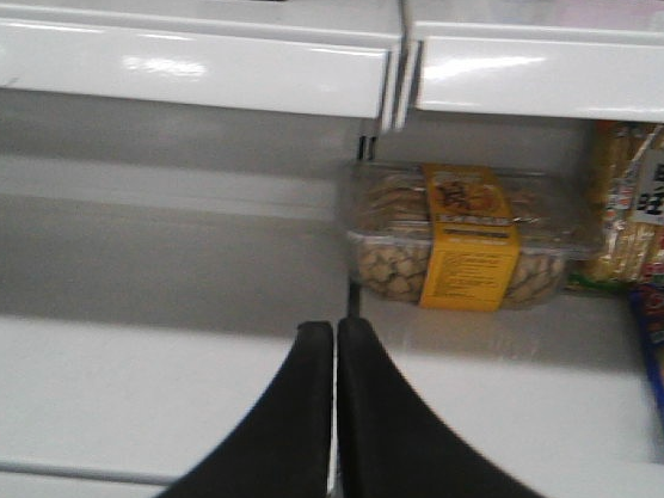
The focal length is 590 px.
Which lies at a shorter distance from the camera: the spot at (517, 369) or the spot at (314, 288)? -> the spot at (517, 369)
Of the spot at (72, 475) and the spot at (620, 361), is the latter farther from the camera? Write 1 for yes and 0 for no. -> 1
Let me know the depth of the spot at (382, 410). [millimeters] -> approx. 83 mm
Where along the depth axis is the spot at (483, 40), counting from the camera? [millimeters] -> approx. 222 mm
